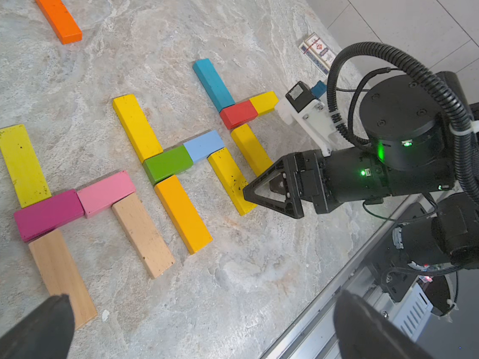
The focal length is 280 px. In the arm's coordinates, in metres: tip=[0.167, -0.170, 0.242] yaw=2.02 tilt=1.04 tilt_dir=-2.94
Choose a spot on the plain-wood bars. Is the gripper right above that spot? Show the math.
Plain-wood bars: at (62, 273)
Spot straight below the gripper: (116, 314)
Gap right in the image ≈ -0.057 m
Gap up in the image ≈ 0.032 m
Image right, in the arm's axes = (cos(yaw), sin(yaw)) = (cos(2.02), sin(2.02)) = (-0.434, 0.901)
Image up, in the arm's axes = (-sin(yaw), cos(yaw)) = (-0.901, -0.434)
Move = gap right * image right + gap up * image up = -0.057 * (-0.434, 0.901) + 0.032 * (-0.901, -0.434) = (-0.004, -0.065) m
New position = tip + move = (0.167, -0.170) + (-0.004, -0.065) = (0.163, -0.235) m
Distance to move = sqrt((-0.004)^2 + (-0.065)^2) = 0.065 m
Lined up (within 0.02 m)? 0.065 >= 0.02, so no
